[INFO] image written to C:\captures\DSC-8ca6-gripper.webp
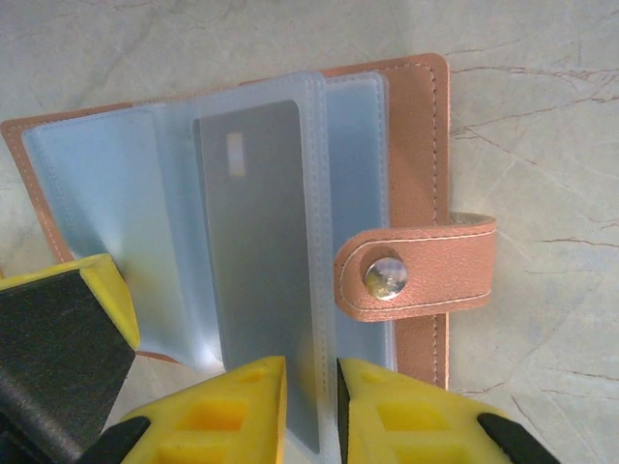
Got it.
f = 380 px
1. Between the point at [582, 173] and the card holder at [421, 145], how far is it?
3.9 centimetres
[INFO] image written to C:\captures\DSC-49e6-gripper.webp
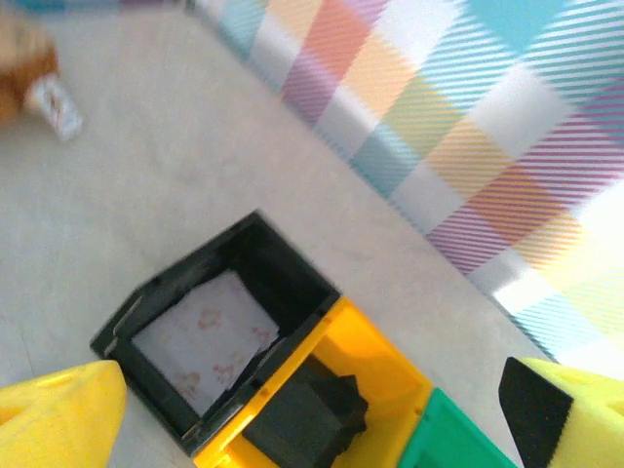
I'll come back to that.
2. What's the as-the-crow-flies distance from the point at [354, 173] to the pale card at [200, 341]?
36.8 centimetres
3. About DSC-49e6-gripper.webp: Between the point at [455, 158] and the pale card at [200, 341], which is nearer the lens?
the pale card at [200, 341]
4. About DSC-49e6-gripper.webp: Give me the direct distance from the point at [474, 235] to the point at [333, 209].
21.4 centimetres
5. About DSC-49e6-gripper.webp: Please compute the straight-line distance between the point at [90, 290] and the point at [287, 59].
47.1 centimetres
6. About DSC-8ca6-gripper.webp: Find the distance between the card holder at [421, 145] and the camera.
10.0 centimetres
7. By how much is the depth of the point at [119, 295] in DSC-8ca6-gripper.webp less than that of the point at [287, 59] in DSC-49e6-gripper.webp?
49.8 centimetres
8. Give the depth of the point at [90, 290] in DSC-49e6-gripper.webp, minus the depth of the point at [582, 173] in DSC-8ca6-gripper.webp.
26.1 centimetres
